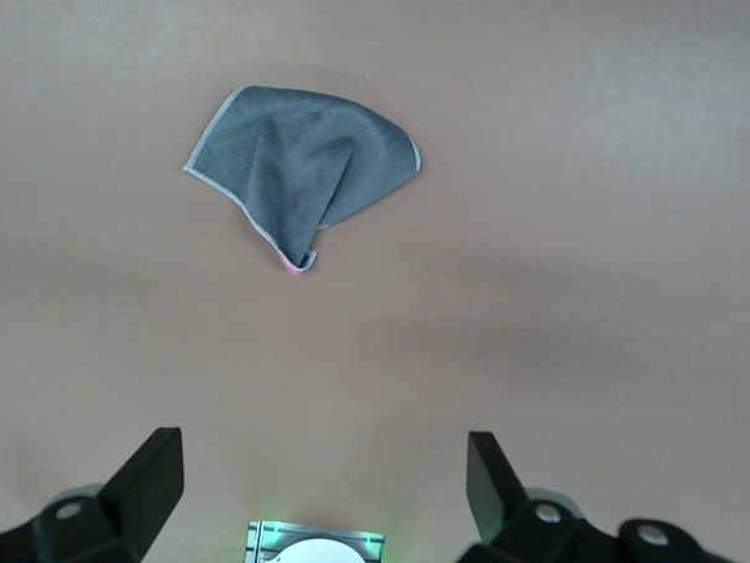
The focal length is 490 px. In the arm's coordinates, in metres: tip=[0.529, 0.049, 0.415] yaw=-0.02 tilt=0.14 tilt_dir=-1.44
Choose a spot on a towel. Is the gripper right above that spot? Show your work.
Towel: at (304, 158)
Going straight down, the gripper lands at: (341, 224)
Gap right in the picture ≈ -0.040 m
Gap up in the picture ≈ 0.076 m
Picture right, in the arm's axes = (cos(yaw), sin(yaw)) = (cos(-0.02), sin(-0.02)) = (1.000, -0.020)
Picture up, in the arm's axes = (-sin(yaw), cos(yaw)) = (0.020, 1.000)
Move = gap right × picture right + gap up × picture up = -0.040 × (1.000, -0.020) + 0.076 × (0.020, 1.000) = (-0.038, 0.077) m
New position = tip + move = (0.529, 0.049) + (-0.038, 0.077) = (0.491, 0.126) m
Length of the move = √((-0.038)² + 0.077²) = 0.086 m
Lined up (within 0.02 m)? 0.086 ≥ 0.02, so no
